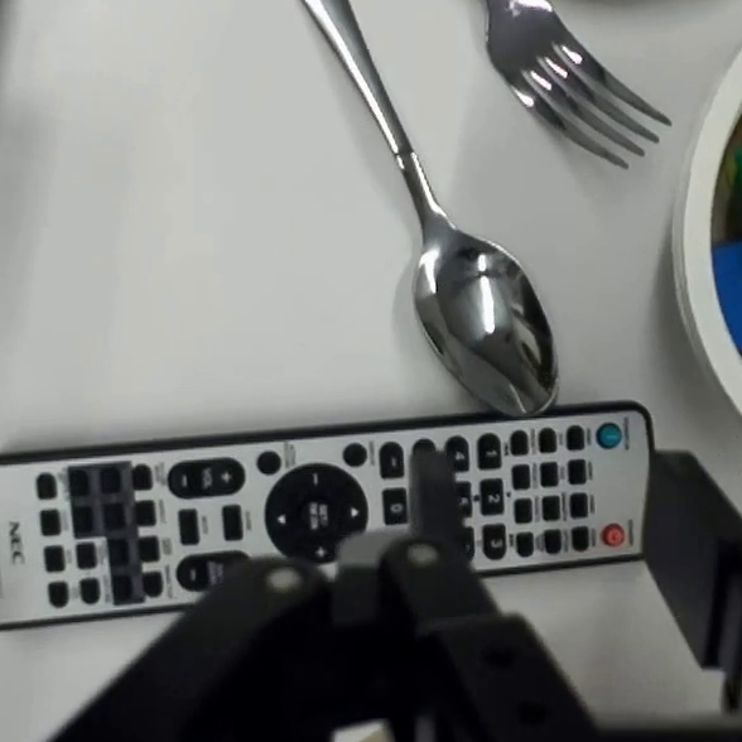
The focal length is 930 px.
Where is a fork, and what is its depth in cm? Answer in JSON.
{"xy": [562, 85], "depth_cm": 28.5}
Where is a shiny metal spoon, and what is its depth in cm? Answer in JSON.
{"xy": [483, 321], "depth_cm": 27.0}
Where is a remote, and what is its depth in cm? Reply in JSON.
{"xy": [102, 529], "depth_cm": 26.7}
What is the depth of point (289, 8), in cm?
27.9
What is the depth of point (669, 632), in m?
0.31
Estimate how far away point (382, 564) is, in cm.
12.6
